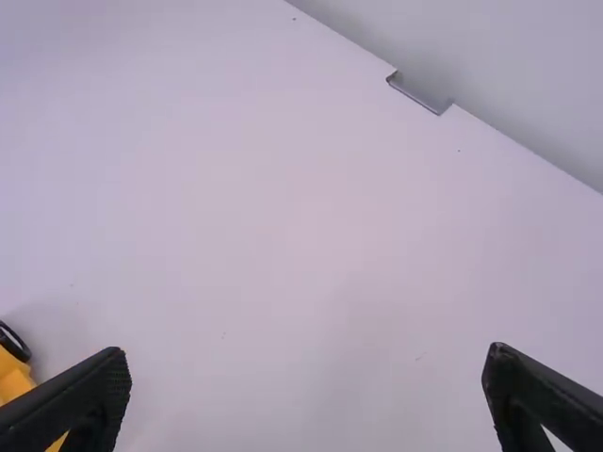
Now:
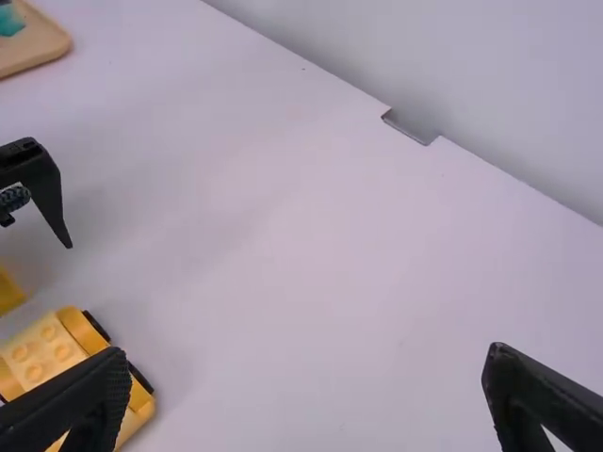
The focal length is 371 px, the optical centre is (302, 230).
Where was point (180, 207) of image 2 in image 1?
[136, 180]
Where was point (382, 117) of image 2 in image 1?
[388, 79]
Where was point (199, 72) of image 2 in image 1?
[166, 15]
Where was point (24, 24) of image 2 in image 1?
out of view
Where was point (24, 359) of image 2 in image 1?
out of view
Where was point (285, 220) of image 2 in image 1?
[272, 200]
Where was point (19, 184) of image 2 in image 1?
moved
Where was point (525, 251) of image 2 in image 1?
[556, 244]
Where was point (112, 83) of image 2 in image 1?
[53, 21]
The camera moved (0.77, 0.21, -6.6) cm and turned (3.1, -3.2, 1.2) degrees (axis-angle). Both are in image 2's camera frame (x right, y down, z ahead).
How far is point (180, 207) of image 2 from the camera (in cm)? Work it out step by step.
In image 1: (136, 180)
Lens distortion: small
Corrected for the turn = (136, 180) rotated by (-3.1, 3.2, -1.2) degrees = (160, 204)
Shift in x = 160 − 180 = -20 px
Pixels from centre = 160 − 302 = -142 px
Depth = (focal length × move right − pixels from centre × move ahead) ÷ shift = (371 × 0.77 − (-142) × (-6.6)) ÷ (-20) = (285.67 − 937.2) ÷ (-20) = -651.53 ÷ (-20) = 32.6 cm
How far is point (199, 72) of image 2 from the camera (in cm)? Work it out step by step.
In image 1: (166, 15)
Lens distortion: small
Corrected for the turn = (166, 15) rotated by (-3.1, 3.2, -1.2) degrees = (189, 47)
Shift in y = 47 − 72 = -25 px
Pixels from centre = 47 − 230 = -183 px
Depth = (focal length × move down − pixels from centre × move ahead) ÷ shift = (371 × 0.21 − (-183) × (-6.6)) ÷ (-25) = (77.91 − 1207.8) ÷ (-25) = -1129.89 ÷ (-25) = 45.2 cm
